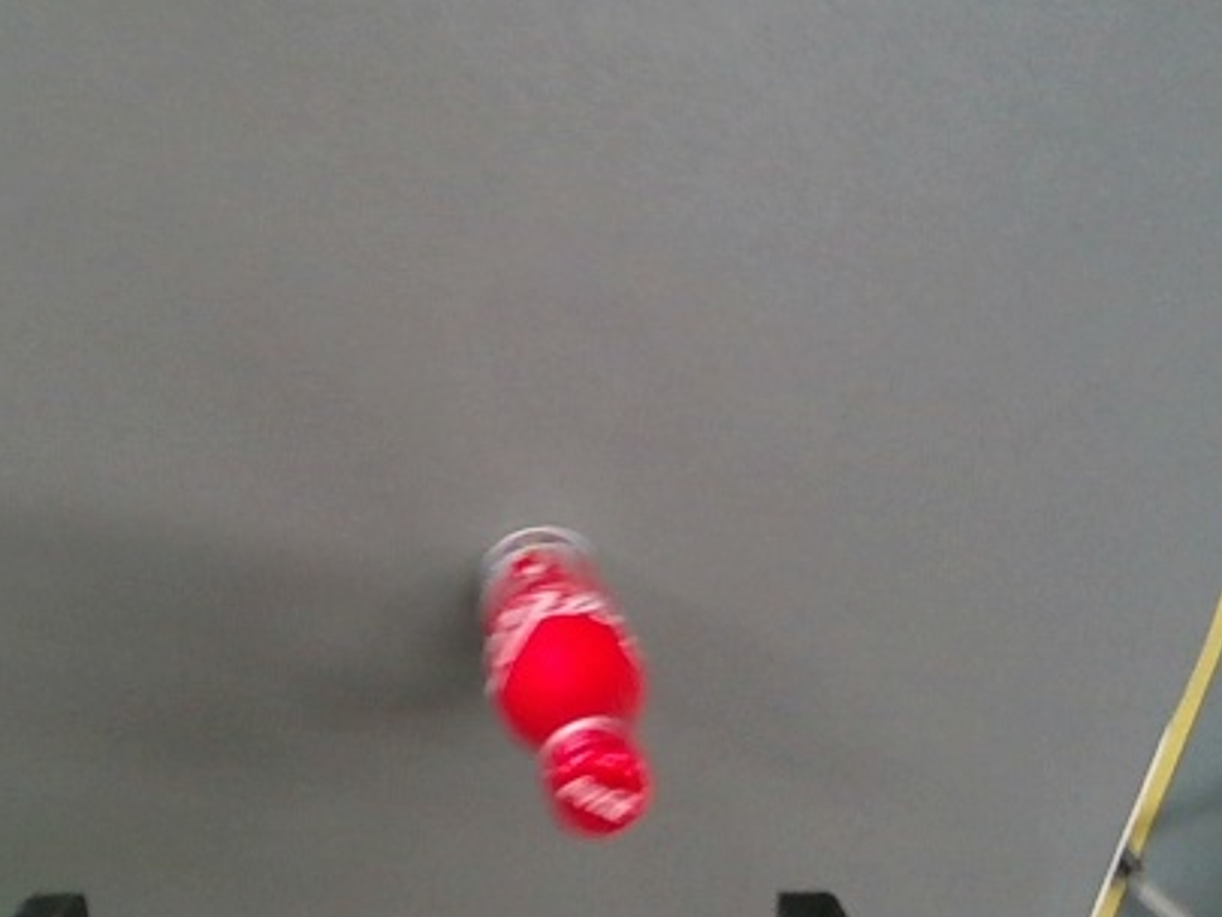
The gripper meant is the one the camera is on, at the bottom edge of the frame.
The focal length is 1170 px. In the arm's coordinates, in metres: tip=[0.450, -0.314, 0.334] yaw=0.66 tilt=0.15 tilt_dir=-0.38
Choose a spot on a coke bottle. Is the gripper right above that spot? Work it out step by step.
Coke bottle: pixel (559, 683)
Where the gripper would land: (411, 441)
Offset right in the picture: about 0.044 m
Offset up in the picture: about -0.052 m
Picture right, in the arm's axes = (cos(yaw), sin(yaw)) = (cos(0.66), sin(0.66)) = (0.790, 0.613)
Picture up, in the arm's axes = (-sin(yaw), cos(yaw)) = (-0.613, 0.790)
Move = offset right * picture right + offset up * picture up = 0.044 * (0.790, 0.613) + (-0.052) * (-0.613, 0.790) = (0.067, -0.014) m
Goal = tip + move = (0.450, -0.314) + (0.067, -0.014) = (0.517, -0.328) m
Distance to move = sqrt(0.067^2 + (-0.014)^2) = 0.068 m
Lined up (within 0.02 m)? 0.068 >= 0.02, so no
